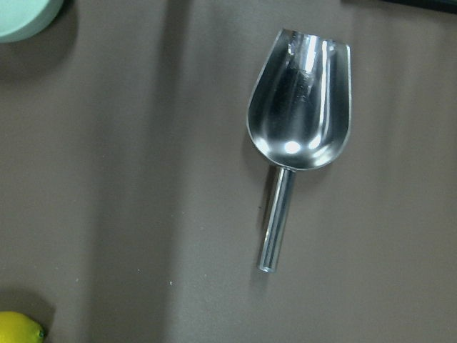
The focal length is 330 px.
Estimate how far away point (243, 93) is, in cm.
34.0
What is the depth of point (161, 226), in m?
0.342
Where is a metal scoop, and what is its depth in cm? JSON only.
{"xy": [298, 114], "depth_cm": 31.3}
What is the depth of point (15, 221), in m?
0.340
